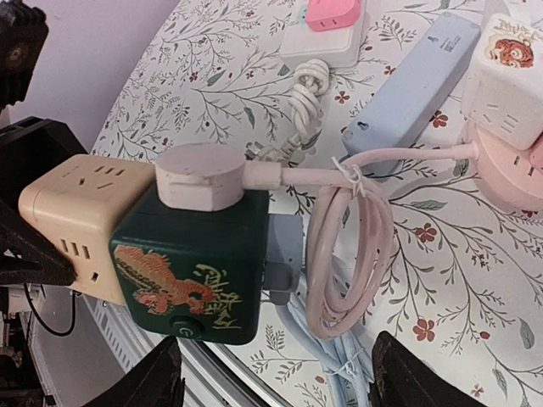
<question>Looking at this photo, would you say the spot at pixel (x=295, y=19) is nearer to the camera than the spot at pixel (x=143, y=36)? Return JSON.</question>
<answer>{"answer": true}</answer>
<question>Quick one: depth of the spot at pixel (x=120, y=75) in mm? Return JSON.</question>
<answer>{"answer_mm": 545}</answer>
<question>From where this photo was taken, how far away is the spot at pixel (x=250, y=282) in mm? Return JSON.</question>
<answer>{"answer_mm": 94}</answer>
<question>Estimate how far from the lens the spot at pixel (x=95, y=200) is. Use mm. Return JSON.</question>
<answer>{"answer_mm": 102}</answer>
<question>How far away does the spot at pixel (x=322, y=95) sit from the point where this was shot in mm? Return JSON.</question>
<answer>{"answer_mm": 271}</answer>
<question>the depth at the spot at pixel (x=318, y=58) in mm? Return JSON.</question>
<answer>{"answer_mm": 255}</answer>
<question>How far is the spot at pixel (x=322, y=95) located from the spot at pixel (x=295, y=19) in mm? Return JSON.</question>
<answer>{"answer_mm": 98}</answer>
